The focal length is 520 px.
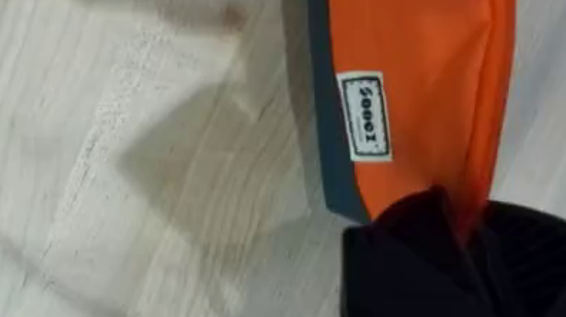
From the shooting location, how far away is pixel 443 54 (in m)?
0.18

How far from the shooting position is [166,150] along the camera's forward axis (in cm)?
25.0

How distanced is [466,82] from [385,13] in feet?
0.14

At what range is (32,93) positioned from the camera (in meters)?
0.24

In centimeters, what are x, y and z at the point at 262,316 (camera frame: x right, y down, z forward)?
(-1.1, 8.2, 27.1)

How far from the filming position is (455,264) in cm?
13.5

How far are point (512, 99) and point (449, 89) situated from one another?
112 mm

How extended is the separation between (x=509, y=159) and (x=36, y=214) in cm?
23.9

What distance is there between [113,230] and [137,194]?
20 millimetres

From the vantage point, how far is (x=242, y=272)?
0.871 ft

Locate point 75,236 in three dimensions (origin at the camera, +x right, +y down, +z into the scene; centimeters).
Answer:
(-9.6, 3.6, 25.1)

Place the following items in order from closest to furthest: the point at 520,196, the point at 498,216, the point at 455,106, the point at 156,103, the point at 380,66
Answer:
the point at 498,216 < the point at 455,106 < the point at 380,66 < the point at 156,103 < the point at 520,196

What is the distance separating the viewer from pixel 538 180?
0.28 meters

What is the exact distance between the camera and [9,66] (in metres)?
0.24

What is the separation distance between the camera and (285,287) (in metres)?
0.27

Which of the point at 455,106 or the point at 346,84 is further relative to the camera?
the point at 346,84

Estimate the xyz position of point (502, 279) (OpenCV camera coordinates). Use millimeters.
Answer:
(58, 32, 132)

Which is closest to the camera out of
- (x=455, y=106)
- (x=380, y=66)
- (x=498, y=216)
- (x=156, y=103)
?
(x=498, y=216)

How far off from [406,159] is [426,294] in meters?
0.08

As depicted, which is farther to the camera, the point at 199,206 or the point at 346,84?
the point at 199,206

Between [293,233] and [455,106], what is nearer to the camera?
[455,106]

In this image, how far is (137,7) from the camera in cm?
23.8
